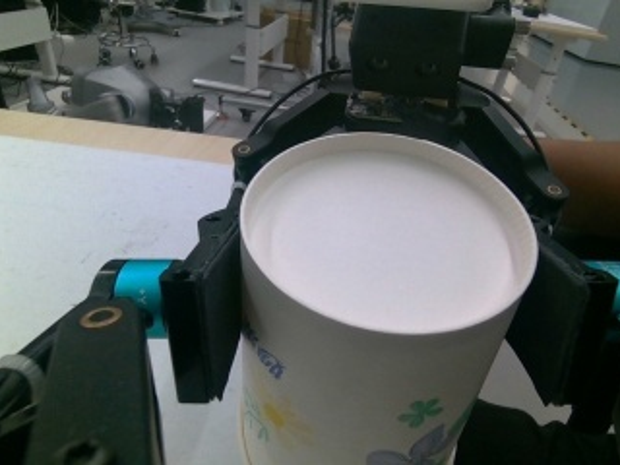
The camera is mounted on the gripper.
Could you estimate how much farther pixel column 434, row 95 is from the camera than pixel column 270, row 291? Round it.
9 cm
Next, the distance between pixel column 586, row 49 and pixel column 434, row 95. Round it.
558 cm
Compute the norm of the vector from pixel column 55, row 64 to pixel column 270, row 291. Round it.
292 cm
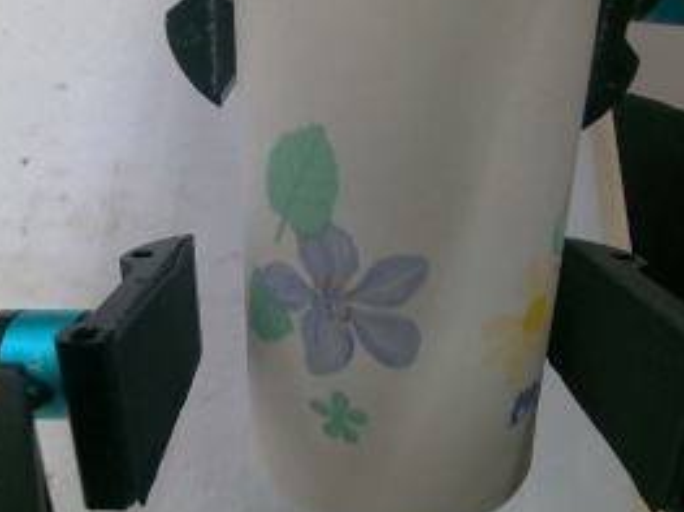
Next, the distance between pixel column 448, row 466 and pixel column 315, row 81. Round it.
5 cm
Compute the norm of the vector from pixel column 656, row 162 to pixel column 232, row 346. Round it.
25 cm
